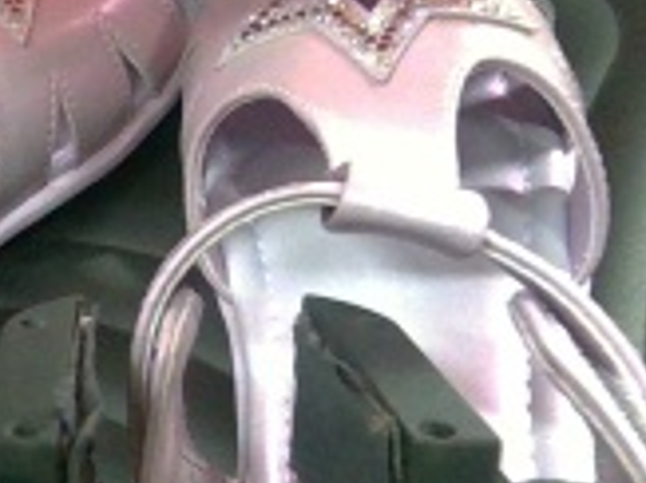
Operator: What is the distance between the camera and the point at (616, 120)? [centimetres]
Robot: 19.0 centimetres
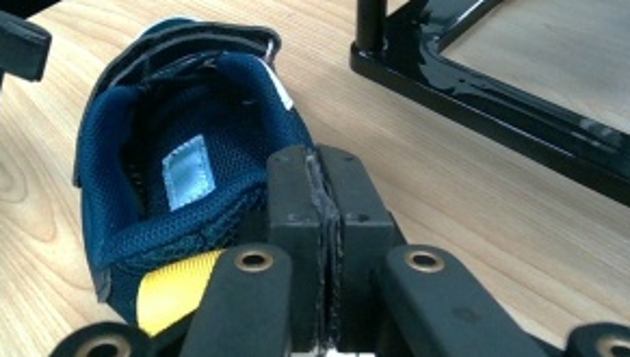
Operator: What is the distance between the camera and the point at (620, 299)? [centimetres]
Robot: 18.9 centimetres
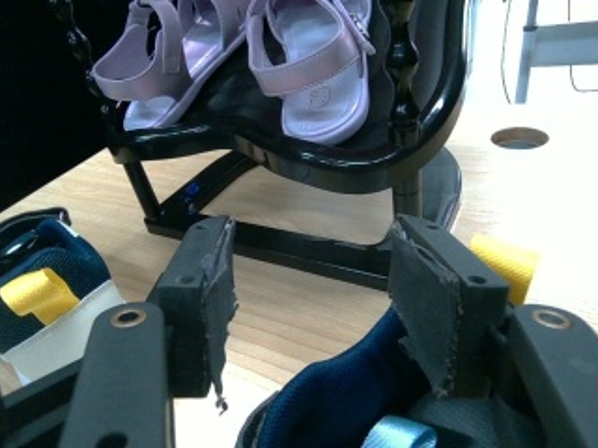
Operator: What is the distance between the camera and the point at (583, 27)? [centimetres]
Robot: 139.3 centimetres
